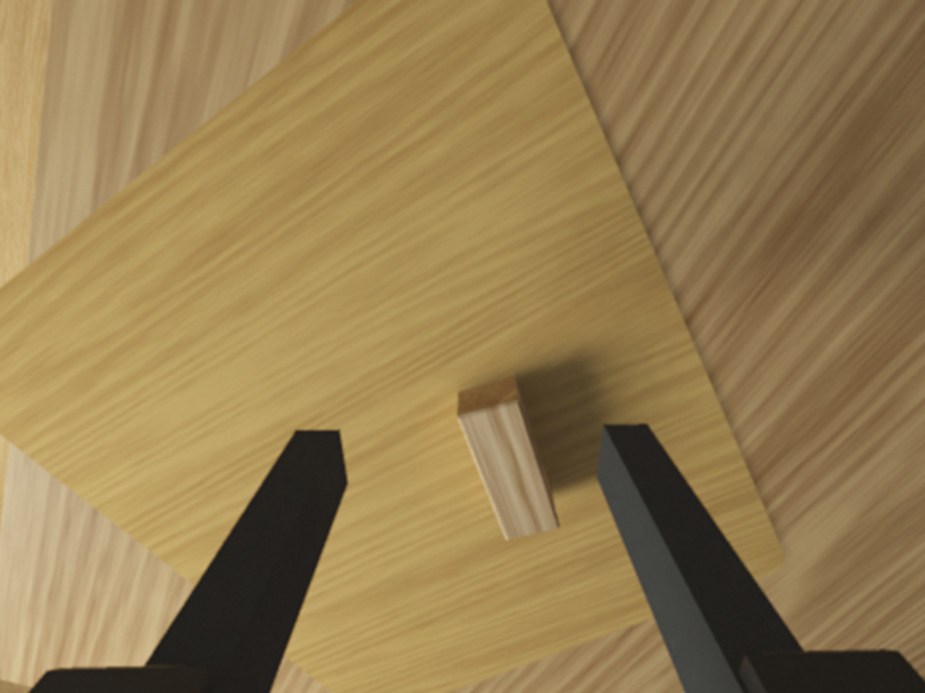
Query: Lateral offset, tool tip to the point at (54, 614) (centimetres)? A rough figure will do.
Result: left: 25 centimetres
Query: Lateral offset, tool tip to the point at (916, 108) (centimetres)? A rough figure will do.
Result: right: 16 centimetres
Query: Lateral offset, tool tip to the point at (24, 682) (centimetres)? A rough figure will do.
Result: left: 30 centimetres
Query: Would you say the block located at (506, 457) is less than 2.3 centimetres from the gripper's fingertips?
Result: no
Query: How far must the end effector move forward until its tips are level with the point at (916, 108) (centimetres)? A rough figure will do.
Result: around 6 centimetres
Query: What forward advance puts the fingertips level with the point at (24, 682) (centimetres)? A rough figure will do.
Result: around 7 centimetres
